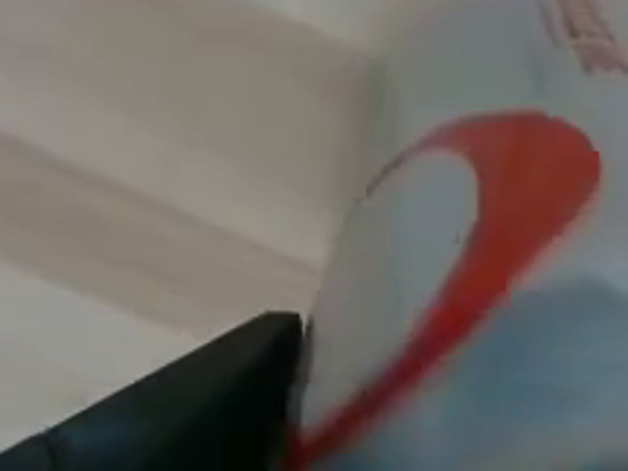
Please report the distance between the lens and the spot at pixel 460,216.
[a] 14.4 cm [b] 8.2 cm
Answer: b
How far from the camera would you say the spot at pixel 251,27 is?
[a] 24.6 cm [b] 17.4 cm [c] 34.8 cm
Answer: b
Is the gap between the camera and the spot at pixel 161,283 smaller than 10 cm?
[a] Yes [b] No
Answer: b
Is the distance from the camera to the spot at pixel 260,341 greater than the distance to the spot at pixel 527,344?
[a] Yes [b] No
Answer: a
